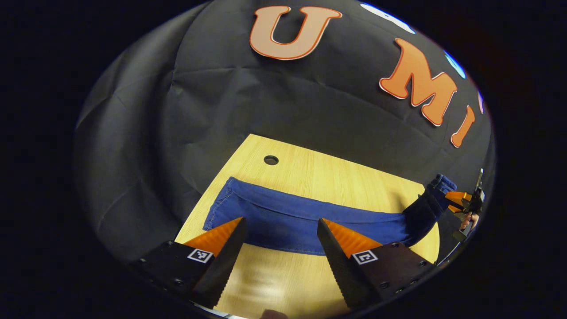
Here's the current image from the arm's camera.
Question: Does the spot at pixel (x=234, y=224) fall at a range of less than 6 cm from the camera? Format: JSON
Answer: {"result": false}

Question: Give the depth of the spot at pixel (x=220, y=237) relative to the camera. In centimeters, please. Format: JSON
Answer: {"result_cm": 9.2}

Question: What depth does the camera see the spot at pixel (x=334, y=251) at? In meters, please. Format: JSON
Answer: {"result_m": 0.086}

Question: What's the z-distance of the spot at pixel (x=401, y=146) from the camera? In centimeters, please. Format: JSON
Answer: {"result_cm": 31.4}

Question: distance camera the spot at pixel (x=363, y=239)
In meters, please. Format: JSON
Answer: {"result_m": 0.087}

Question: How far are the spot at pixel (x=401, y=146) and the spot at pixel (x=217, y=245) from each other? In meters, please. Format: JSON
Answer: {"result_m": 0.486}

